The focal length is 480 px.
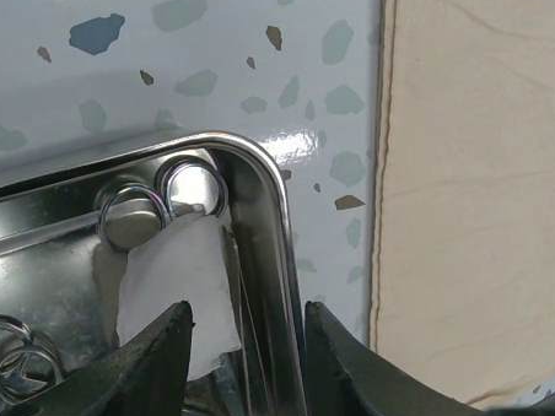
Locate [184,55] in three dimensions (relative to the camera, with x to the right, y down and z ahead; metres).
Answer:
(-0.035, -0.057, 0.180)

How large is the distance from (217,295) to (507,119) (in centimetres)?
18.8

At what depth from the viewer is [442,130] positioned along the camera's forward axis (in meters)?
0.248

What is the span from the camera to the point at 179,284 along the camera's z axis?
0.188m

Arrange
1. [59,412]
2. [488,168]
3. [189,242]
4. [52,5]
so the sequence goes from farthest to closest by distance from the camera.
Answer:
[488,168] → [189,242] → [52,5] → [59,412]

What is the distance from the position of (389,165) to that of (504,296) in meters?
0.155

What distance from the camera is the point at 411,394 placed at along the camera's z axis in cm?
7.7

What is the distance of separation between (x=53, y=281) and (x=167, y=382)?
0.101m

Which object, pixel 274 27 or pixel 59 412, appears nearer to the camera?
pixel 59 412

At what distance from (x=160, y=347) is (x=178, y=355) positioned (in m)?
0.016

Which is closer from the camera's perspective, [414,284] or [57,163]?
[57,163]

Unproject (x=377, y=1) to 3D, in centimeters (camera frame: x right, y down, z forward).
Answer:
(4.3, -8.9, 21.0)

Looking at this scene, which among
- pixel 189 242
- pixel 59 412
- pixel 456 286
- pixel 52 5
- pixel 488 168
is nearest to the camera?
pixel 59 412

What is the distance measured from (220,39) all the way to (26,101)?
73 mm

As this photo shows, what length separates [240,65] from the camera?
0.628 ft

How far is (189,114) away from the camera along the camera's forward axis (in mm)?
188

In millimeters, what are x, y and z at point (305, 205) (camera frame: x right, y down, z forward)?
(13, -1, 228)

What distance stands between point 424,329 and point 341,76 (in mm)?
169

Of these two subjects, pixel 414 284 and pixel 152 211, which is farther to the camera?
pixel 414 284

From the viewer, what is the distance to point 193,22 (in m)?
0.178

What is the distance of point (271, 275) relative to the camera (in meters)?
0.196

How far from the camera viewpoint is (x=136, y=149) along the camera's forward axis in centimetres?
13.9

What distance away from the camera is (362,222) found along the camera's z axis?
0.816 ft
